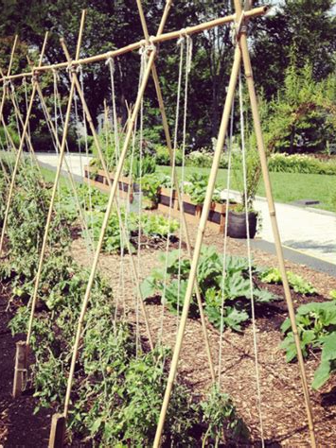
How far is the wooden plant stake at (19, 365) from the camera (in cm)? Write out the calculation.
Endpoints: (23, 340), (18, 396)
Real span ≈ 32.9 cm
Span in the image = √((23 − 18)² + (396 − 340)²) = 56 px
Focal length ≈ 500 px
Depth = focal length × real span ÷ span in the image = 500 × 32.9 ÷ 56 = 293.8 cm
